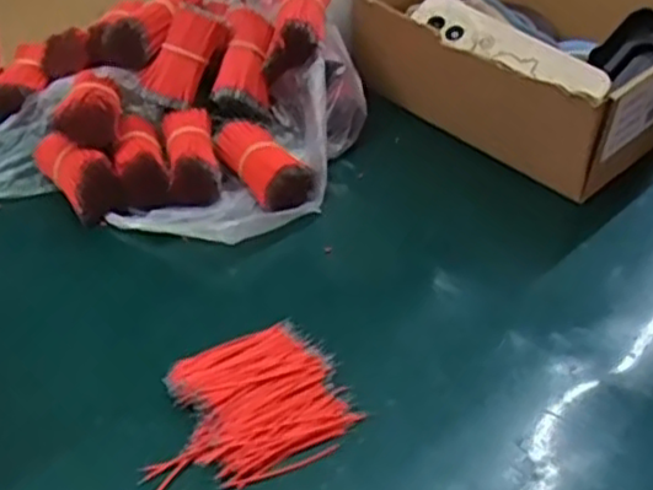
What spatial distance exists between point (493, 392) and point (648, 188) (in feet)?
0.70

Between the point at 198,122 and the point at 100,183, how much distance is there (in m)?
0.08

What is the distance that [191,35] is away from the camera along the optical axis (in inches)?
20.91

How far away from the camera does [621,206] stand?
1.755 feet

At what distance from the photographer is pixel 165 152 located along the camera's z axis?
1.704 feet

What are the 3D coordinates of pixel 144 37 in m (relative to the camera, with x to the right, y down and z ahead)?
(-0.121, -0.138, 0.530)

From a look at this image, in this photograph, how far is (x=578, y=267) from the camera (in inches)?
19.45

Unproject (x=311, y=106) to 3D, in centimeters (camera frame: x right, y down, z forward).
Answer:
(-1.0, -9.4, 54.0)

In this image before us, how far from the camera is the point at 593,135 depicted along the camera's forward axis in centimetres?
49.7

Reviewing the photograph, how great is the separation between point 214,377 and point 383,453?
0.09m

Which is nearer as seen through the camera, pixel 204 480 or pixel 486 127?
pixel 204 480

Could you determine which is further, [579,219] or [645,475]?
[579,219]

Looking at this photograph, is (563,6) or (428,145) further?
(563,6)

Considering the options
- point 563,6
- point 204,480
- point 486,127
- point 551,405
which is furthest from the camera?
point 563,6

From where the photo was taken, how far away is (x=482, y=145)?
1.864 feet

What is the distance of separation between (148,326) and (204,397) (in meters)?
0.07

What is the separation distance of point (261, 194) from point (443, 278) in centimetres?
12.6

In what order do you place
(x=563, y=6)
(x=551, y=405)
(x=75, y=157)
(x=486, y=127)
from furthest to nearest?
1. (x=563, y=6)
2. (x=486, y=127)
3. (x=75, y=157)
4. (x=551, y=405)

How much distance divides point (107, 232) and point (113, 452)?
0.16m

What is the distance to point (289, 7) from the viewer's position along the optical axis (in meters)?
0.55

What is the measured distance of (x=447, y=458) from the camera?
38.8 centimetres

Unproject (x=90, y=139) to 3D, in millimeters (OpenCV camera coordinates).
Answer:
(-145, -65, 492)

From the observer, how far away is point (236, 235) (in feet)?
1.59
